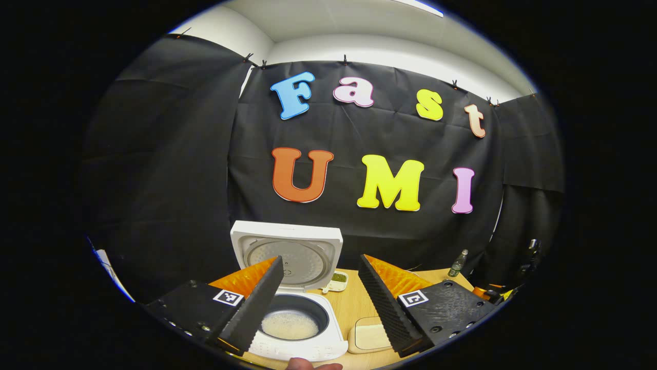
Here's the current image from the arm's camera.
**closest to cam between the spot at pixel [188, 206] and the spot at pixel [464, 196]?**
spot at pixel [188, 206]

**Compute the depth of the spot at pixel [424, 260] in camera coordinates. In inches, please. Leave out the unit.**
29.9

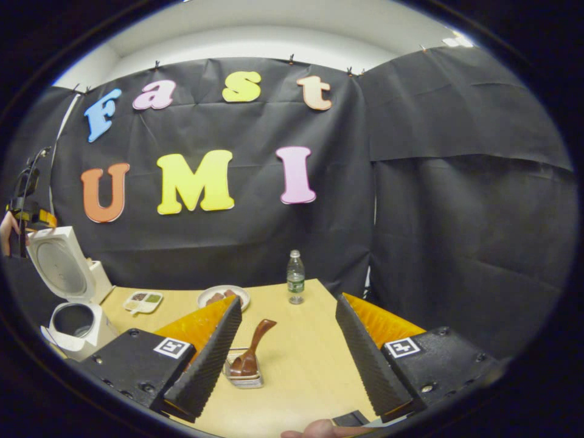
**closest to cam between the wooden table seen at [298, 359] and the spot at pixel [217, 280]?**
wooden table seen at [298, 359]

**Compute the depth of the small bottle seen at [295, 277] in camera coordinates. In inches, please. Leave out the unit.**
24.5

